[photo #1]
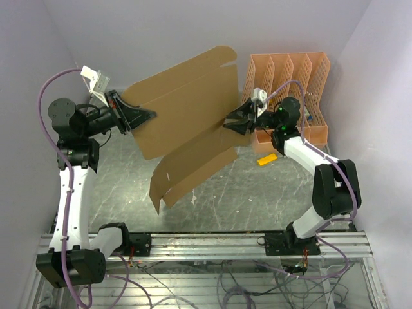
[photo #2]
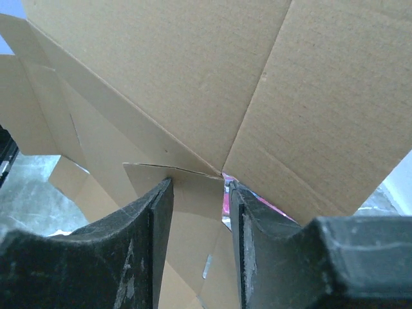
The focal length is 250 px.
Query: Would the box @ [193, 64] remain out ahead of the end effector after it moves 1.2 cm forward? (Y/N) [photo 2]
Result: Y
